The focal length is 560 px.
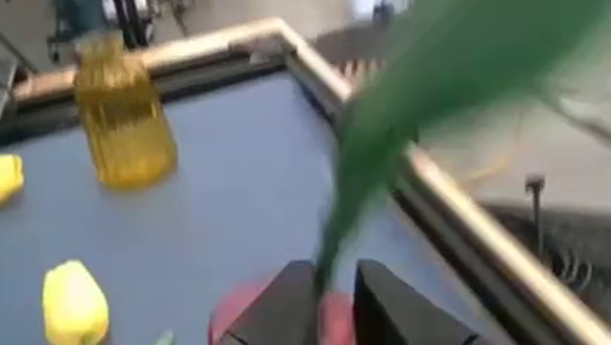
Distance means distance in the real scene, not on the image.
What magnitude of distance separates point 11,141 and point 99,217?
0.584 feet

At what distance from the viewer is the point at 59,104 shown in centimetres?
54.9

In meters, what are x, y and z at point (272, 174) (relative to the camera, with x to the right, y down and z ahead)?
(-0.026, 0.002, 0.426)

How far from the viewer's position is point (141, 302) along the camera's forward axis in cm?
32.6

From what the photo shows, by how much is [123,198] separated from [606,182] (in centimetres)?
170.7

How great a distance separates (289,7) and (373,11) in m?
0.512

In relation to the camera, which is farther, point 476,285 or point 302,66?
point 302,66

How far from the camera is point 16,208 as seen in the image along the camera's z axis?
0.424m

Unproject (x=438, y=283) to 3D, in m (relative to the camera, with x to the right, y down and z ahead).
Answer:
(0.075, 0.063, 0.316)

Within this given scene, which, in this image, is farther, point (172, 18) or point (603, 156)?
point (172, 18)

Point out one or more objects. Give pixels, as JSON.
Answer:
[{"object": "green stem", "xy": [331, 240]}]

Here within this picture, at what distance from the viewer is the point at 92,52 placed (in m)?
0.391

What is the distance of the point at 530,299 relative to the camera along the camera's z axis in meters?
0.277

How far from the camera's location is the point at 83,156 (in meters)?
0.482

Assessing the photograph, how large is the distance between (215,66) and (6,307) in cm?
33.0

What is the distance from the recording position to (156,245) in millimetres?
370

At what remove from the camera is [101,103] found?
39.9 cm

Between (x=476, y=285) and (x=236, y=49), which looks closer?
(x=476, y=285)
